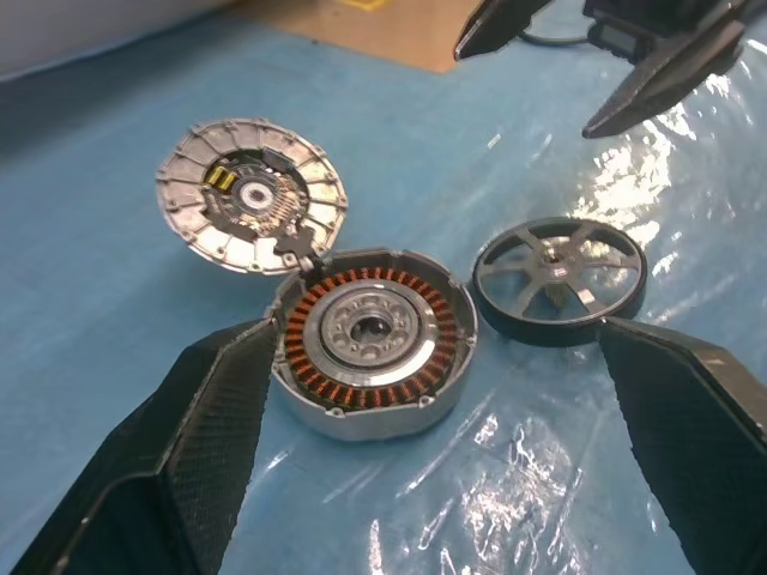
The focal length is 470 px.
Input: For a 4 centimetres opening, is the lid @ 252,194 narrow enough?
Output: Nope.
Input: Tell me how far into the scene the lid @ 252,194 sits, measured from the camera. Round it. Write numbers in words.
Output: Twenty-four centimetres.
